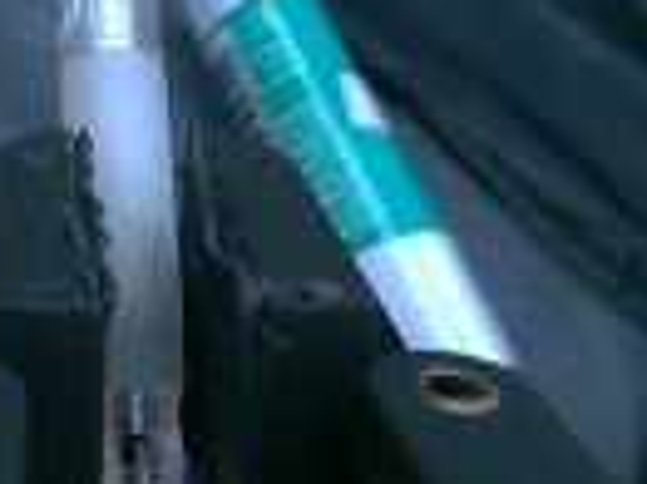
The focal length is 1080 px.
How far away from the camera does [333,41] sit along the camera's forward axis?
8.31 inches

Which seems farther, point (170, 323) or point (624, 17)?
point (624, 17)

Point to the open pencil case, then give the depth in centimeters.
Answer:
(580, 37), 21.6 centimeters

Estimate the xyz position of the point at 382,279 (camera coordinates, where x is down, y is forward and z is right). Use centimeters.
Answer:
(0.6, 18.9, 0.9)

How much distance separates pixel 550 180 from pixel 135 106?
149 millimetres

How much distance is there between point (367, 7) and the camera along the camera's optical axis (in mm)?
237

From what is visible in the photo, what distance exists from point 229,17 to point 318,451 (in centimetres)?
14.7

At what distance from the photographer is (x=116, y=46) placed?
0.336 feet

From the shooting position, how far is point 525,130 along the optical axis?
232mm

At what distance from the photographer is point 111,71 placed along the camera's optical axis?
99 mm

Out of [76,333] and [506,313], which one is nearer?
[76,333]

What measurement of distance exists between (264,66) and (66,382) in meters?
0.140

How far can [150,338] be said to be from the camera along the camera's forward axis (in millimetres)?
89

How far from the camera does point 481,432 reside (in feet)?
0.232

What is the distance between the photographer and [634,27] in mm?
209

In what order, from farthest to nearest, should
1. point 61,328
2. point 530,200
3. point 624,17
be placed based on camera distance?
point 530,200 > point 624,17 > point 61,328

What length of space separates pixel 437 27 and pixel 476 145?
26 mm

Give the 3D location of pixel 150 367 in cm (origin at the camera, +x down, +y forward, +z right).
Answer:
(1.0, 8.8, -1.4)
